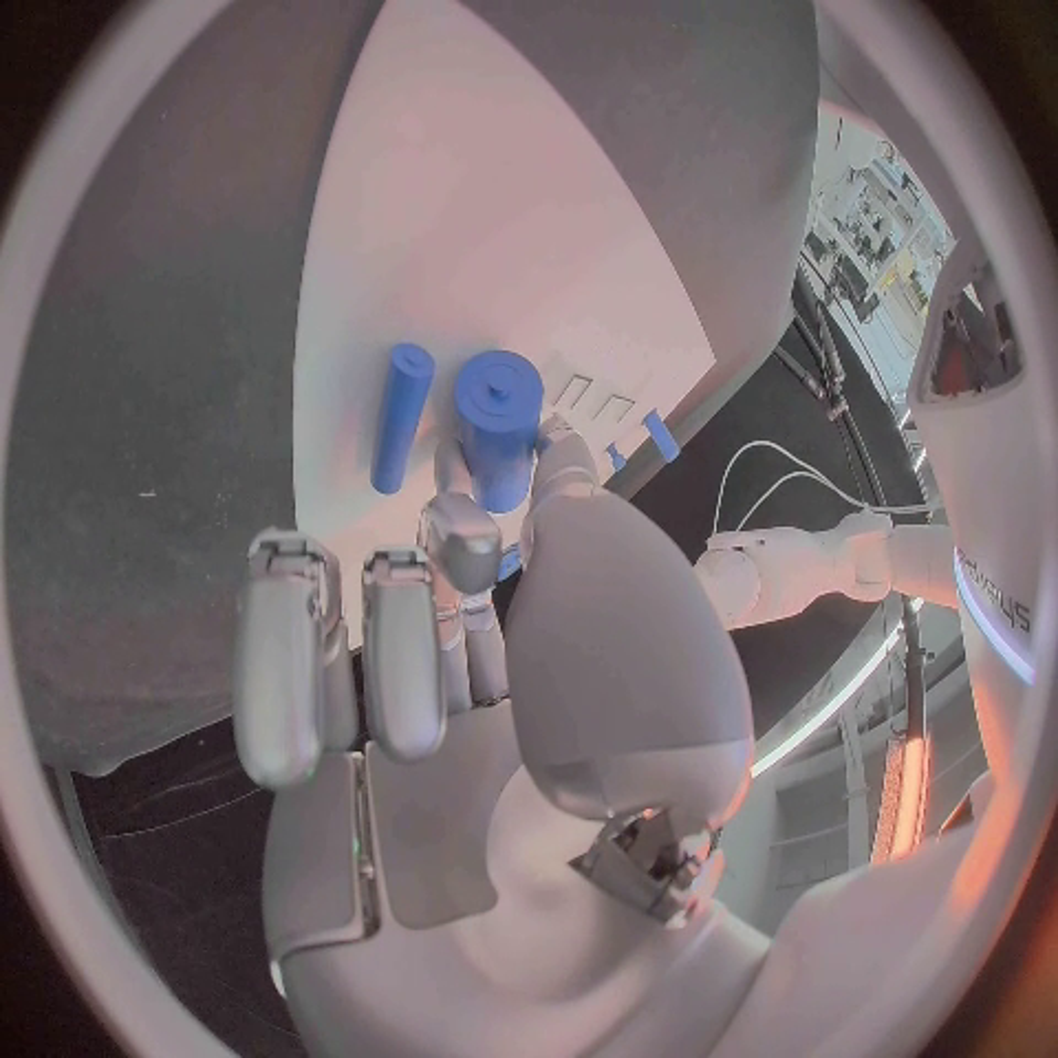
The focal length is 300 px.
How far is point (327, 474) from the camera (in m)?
0.108
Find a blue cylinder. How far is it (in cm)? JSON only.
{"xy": [408, 375], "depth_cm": 8.1}
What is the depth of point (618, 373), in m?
0.183
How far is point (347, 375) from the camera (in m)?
0.082
